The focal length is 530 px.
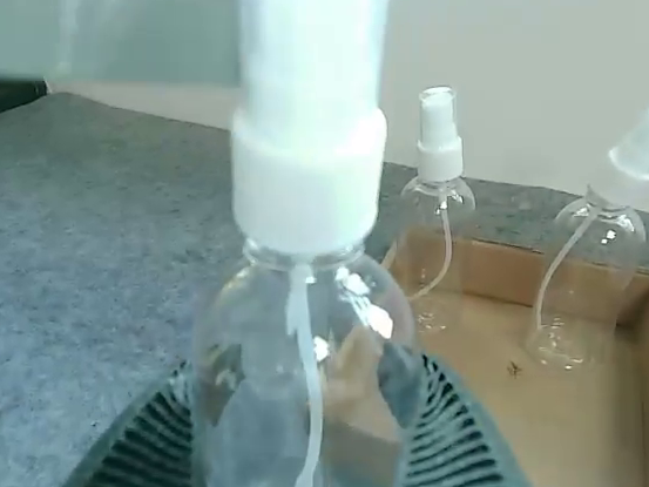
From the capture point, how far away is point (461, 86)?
1.443 ft

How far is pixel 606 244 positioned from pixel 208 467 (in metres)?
0.224

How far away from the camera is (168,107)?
0.625m

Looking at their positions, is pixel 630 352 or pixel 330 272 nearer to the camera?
pixel 330 272

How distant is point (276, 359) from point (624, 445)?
24.1cm

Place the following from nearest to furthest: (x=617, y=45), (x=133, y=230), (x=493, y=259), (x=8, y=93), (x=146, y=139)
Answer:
(x=493, y=259) < (x=617, y=45) < (x=133, y=230) < (x=146, y=139) < (x=8, y=93)

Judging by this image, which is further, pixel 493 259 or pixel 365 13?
pixel 493 259

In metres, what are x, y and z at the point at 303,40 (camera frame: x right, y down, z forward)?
(-0.002, -0.024, 0.063)

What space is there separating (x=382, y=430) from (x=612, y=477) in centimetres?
20.9

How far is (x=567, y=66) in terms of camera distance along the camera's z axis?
0.393 meters

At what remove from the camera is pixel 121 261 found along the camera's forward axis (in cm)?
39.7

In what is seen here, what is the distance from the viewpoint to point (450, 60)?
435mm

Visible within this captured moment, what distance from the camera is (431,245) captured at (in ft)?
0.982

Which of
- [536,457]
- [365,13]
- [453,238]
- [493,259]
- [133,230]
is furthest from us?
[133,230]

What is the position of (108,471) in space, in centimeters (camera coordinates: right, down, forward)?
(-3.2, 3.4, 7.9)

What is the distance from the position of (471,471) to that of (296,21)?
0.226ft

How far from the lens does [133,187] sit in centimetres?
49.1

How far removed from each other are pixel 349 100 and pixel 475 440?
0.057 metres

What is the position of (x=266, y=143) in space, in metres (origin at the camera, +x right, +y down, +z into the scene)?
(-0.008, -0.013, 0.070)

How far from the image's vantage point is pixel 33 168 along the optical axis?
1.744 ft

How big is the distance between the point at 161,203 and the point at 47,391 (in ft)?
0.670

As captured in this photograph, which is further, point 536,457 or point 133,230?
point 133,230

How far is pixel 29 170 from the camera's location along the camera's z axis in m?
0.529
